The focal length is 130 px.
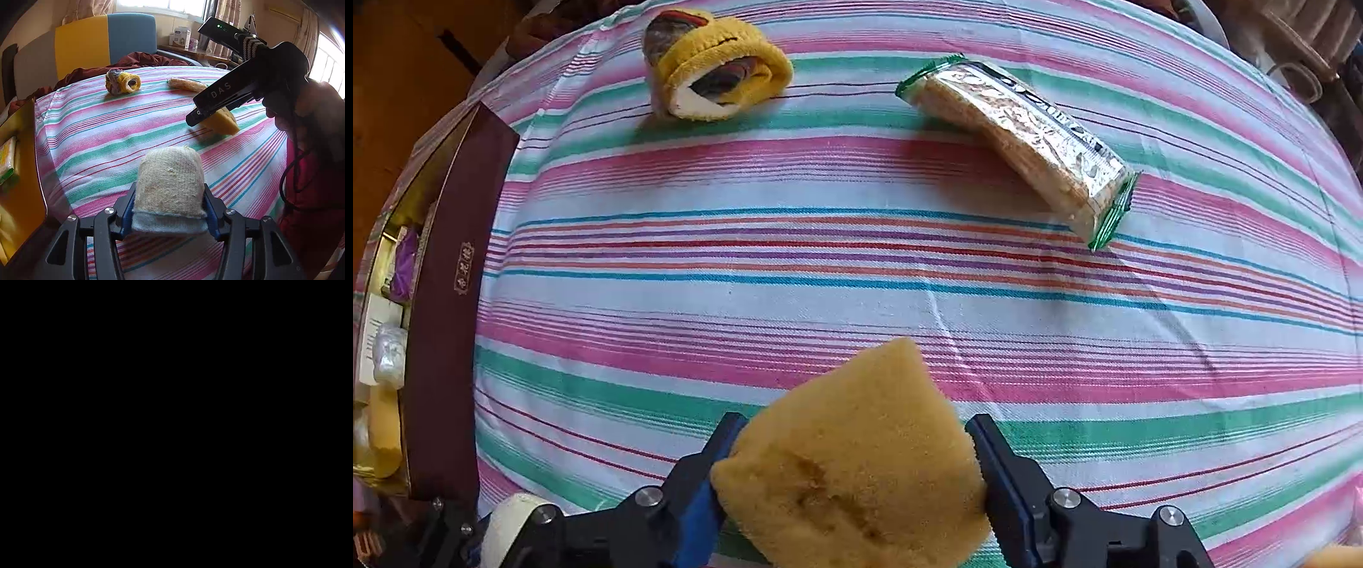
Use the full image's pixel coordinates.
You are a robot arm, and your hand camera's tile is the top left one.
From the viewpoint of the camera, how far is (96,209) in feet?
0.332

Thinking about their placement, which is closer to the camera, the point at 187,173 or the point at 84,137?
the point at 187,173

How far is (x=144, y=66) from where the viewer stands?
0.526 m

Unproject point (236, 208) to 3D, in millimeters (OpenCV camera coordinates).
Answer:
(72, 62, 119)

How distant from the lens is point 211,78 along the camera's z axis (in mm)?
415

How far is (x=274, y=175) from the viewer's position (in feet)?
0.506

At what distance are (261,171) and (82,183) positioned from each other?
22.8 cm

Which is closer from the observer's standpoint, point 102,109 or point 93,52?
point 102,109

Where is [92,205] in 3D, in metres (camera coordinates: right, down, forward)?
(-0.073, 0.053, 0.103)

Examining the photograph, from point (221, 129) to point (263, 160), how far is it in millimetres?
88

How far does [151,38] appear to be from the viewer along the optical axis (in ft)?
2.400

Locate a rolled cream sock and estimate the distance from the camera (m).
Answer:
(170, 185), 0.085 m

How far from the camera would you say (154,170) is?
0.297 feet

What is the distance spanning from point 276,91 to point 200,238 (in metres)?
0.144

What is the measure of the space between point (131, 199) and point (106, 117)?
0.152 m

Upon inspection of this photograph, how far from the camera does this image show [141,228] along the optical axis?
0.235 feet

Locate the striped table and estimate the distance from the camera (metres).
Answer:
[120, 138], 0.164 metres

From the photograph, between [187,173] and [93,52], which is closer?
[187,173]

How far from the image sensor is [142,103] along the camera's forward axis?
0.230 meters
